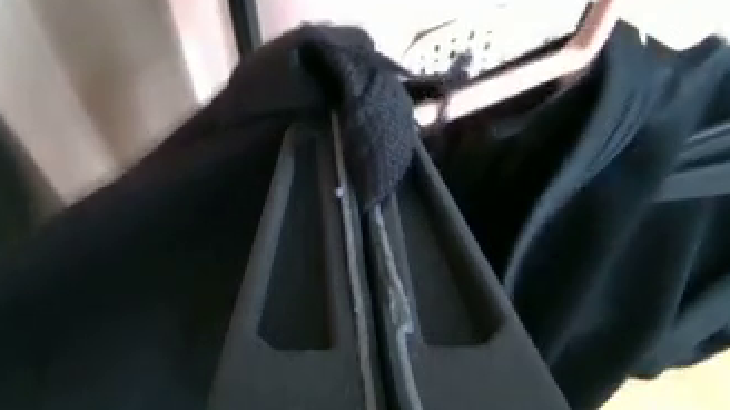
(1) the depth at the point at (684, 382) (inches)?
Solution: 52.7 inches.
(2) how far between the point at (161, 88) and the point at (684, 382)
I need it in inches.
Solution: It comes to 41.7 inches.
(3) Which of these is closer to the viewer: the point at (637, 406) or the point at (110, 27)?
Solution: The point at (110, 27), it seems.
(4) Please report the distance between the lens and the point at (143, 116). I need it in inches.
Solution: I'd say 31.3 inches.
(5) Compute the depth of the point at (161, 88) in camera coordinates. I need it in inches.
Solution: The point at (161, 88) sits about 29.9 inches away.
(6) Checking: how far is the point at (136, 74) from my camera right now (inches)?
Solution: It's about 28.4 inches away.
